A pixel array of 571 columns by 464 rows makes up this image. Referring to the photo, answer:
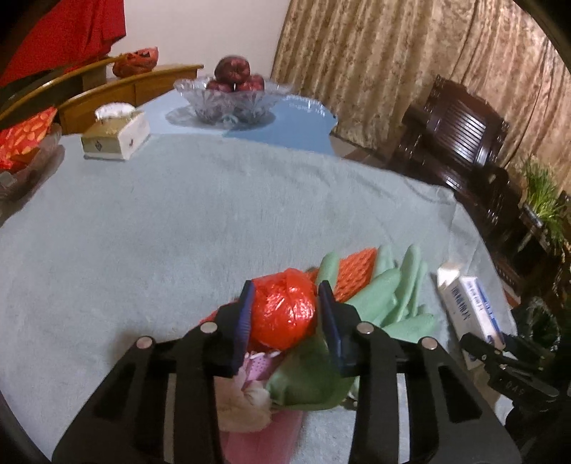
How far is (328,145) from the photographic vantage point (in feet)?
1.460

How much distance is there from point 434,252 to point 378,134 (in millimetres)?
1906

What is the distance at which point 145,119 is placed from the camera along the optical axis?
286 millimetres

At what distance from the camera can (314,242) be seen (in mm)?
227

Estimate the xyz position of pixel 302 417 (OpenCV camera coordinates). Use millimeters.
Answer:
(10, 125, 110)

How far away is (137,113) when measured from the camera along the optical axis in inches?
10.32

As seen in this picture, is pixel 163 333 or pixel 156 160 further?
pixel 156 160

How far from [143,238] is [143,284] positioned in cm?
5.4

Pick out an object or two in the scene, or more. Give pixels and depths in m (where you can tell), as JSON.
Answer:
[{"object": "tissue box", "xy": [114, 136], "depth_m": 0.234}, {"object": "orange net", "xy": [357, 271]}, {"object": "pale cloth-covered table", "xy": [178, 221], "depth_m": 0.210}, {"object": "crumpled tissue", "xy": [243, 403]}, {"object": "red snack pack", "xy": [25, 136]}, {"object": "crumpled red plastic bag", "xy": [286, 311], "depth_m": 0.111}]

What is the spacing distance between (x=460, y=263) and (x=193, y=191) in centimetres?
38.1

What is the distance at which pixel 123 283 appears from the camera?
15.1cm

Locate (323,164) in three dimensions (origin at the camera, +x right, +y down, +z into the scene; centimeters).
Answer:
(5.3, -10.4, 31.1)

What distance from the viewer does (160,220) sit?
20.7 cm

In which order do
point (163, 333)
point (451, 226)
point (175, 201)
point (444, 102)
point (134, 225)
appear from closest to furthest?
point (163, 333), point (134, 225), point (175, 201), point (451, 226), point (444, 102)

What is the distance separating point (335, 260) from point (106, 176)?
13.11 inches

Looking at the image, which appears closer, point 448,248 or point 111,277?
point 111,277

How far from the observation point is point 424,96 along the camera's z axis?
4.187 ft

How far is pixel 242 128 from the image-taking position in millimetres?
412
